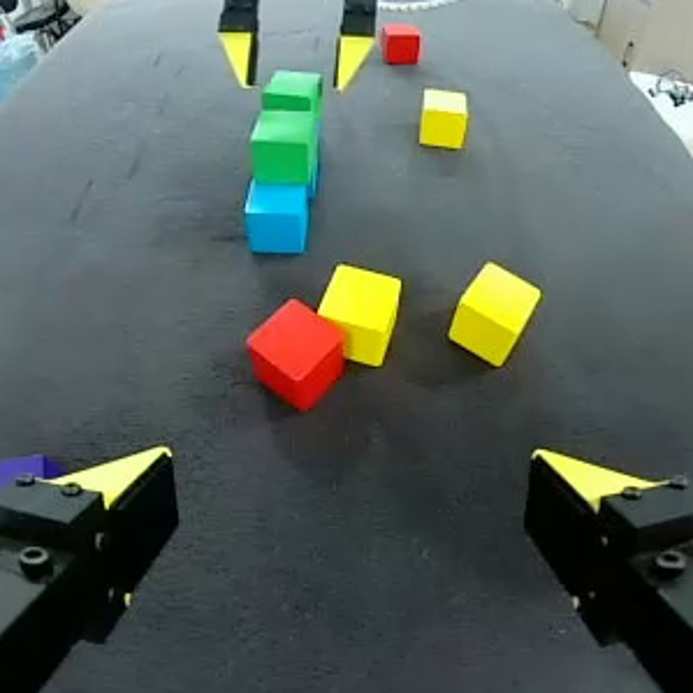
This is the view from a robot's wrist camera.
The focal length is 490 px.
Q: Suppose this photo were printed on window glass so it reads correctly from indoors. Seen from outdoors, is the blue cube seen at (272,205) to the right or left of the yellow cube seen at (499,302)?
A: Right
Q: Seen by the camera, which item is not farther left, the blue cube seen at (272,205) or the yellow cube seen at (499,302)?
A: The yellow cube
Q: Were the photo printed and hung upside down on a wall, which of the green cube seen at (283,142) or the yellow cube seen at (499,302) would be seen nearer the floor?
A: The green cube
